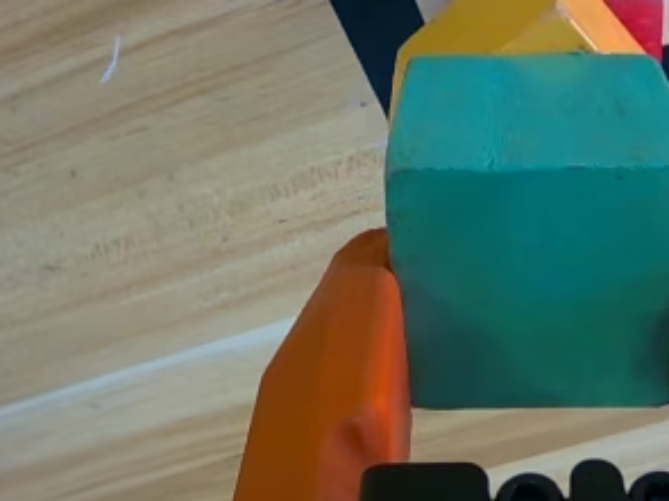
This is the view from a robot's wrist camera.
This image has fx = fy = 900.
Range to the surface at column 617, row 375?
1) 12 centimetres 2) 7 centimetres
1
I'd like to know the distance between the surface at column 617, row 375 and the surface at column 354, row 132.
1) 8 centimetres 2) 13 centimetres
2
What depth does the camera see the surface at column 354, row 132 at?
1) 53 centimetres 2) 24 centimetres
2
